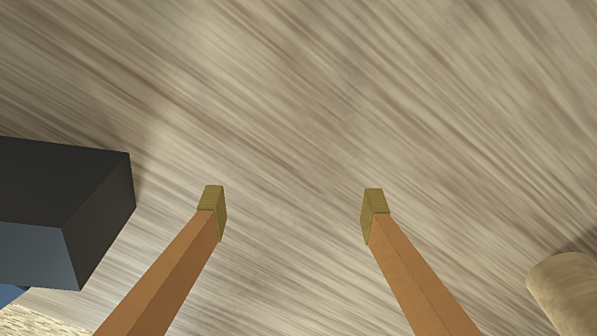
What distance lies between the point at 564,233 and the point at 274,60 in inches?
8.86

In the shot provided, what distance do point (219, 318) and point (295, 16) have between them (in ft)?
0.792

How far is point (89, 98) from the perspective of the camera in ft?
0.566

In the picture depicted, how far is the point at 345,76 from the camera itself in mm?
166

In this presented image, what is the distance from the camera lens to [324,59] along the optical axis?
0.530 feet

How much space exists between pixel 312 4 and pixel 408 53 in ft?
0.171

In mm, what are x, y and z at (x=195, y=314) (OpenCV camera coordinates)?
(-86, 121, 271)

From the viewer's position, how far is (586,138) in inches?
7.24

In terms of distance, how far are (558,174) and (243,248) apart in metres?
0.205

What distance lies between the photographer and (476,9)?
5.88 inches

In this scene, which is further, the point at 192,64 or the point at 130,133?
the point at 130,133

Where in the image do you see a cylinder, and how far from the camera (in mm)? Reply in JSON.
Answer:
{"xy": [567, 292], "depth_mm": 214}

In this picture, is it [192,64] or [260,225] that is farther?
[260,225]

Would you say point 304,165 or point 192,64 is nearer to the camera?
point 192,64

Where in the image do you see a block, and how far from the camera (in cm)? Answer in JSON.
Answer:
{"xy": [60, 211], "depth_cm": 14.3}

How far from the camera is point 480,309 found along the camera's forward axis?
10.50 inches

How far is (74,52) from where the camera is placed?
0.160 meters

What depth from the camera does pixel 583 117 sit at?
0.581ft

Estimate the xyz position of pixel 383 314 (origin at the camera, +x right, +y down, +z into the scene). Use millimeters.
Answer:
(71, 121, 270)
